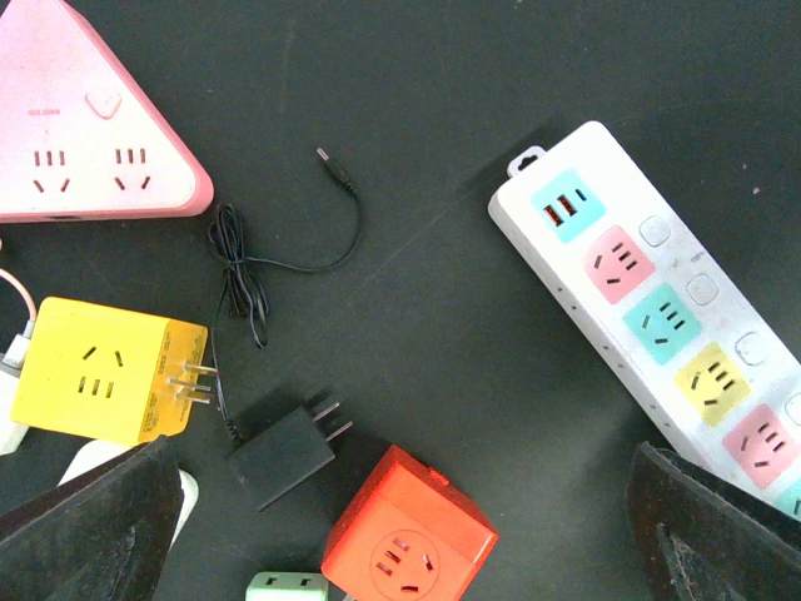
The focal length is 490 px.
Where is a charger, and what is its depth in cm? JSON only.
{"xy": [282, 452], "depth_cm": 25.1}
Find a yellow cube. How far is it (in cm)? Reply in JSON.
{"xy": [102, 377], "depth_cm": 21.9}
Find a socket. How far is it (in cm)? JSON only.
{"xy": [651, 314], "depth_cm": 26.9}
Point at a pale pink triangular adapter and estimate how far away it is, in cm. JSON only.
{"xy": [75, 139], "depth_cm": 25.7}
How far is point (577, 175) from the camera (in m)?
0.277
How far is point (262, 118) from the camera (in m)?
0.302
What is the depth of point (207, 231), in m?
0.289
